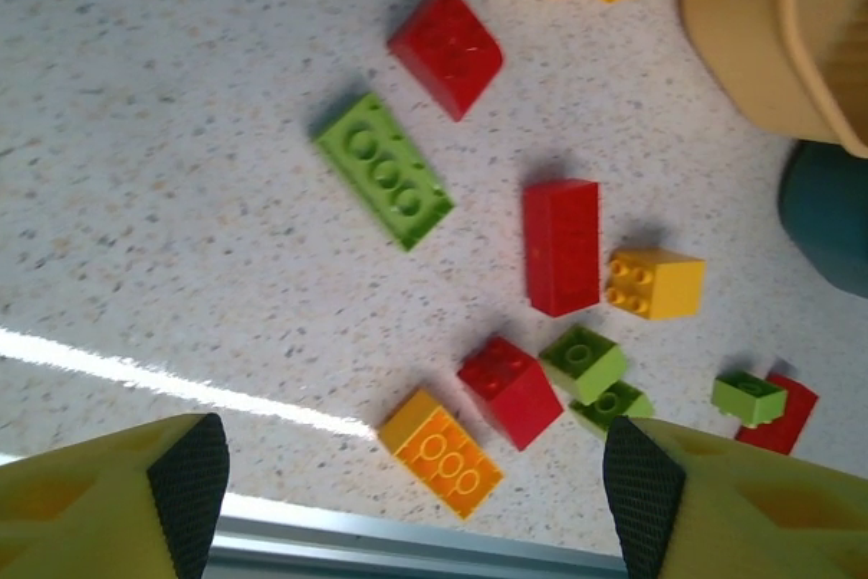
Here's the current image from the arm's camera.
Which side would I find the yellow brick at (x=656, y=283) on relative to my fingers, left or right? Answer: right
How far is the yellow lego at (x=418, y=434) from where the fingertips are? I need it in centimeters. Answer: 17.2 centimeters
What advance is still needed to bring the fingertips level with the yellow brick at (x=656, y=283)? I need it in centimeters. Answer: 18.5 centimeters
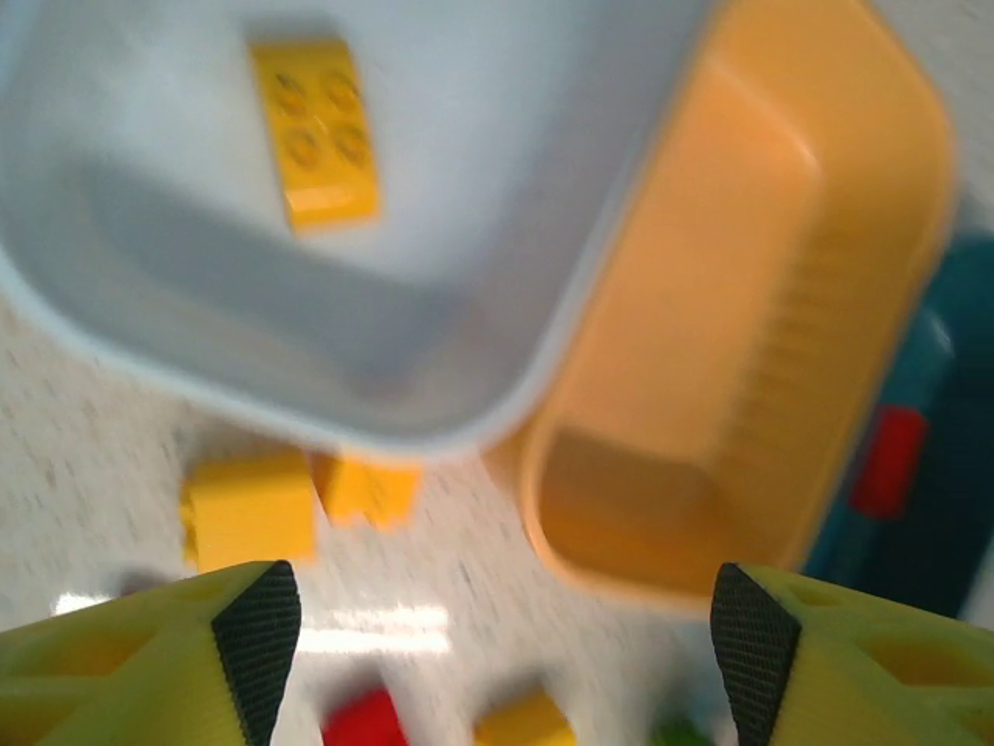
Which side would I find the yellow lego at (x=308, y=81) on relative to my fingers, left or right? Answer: left
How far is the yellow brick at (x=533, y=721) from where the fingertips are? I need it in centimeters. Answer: 24.3 centimeters
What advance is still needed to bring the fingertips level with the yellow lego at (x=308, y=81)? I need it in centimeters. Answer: 14.7 centimeters
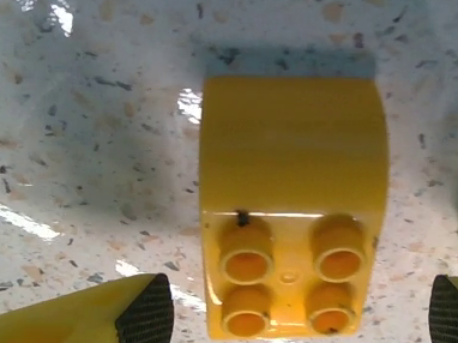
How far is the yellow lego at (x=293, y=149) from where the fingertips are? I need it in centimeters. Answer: 3.5 centimeters
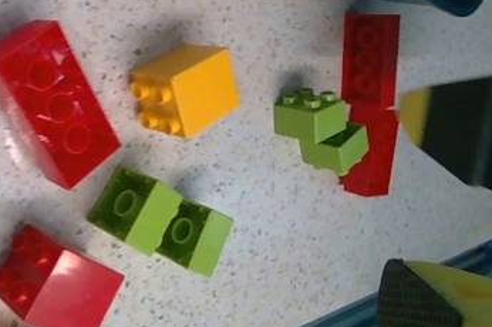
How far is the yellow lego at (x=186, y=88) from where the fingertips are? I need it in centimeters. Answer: 16.5 centimeters
